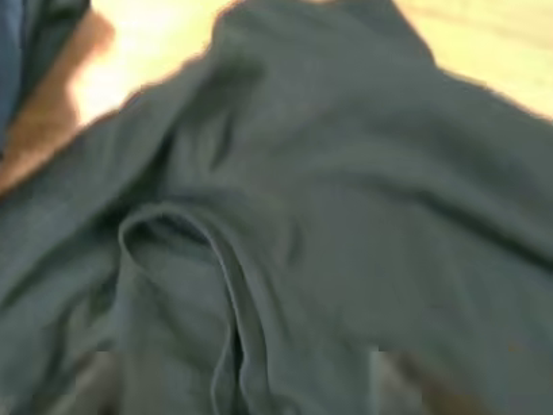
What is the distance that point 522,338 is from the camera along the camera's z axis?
262 millimetres

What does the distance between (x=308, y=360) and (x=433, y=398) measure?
0.570 feet

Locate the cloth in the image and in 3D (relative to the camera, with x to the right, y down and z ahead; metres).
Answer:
(358, 206), at (0.050, -0.001, 0.274)

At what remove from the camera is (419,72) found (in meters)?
0.322

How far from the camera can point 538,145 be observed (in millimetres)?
317

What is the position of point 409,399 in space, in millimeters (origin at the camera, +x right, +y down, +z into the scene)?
(22, 31, 73)

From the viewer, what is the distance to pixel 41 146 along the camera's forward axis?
24.9 centimetres

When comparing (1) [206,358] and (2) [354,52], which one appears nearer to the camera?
(1) [206,358]

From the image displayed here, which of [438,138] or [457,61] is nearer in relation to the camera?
[438,138]

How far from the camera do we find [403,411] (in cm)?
7.6

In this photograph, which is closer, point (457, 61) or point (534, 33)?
point (457, 61)

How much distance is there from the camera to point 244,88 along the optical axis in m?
0.289

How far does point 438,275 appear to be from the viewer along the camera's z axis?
0.267m

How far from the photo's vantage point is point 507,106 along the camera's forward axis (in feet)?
1.067

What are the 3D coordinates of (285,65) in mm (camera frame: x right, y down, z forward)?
(6, -98, 302)

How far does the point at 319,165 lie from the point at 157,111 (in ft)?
0.342

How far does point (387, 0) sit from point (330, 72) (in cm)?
8.8

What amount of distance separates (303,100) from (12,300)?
0.208 metres
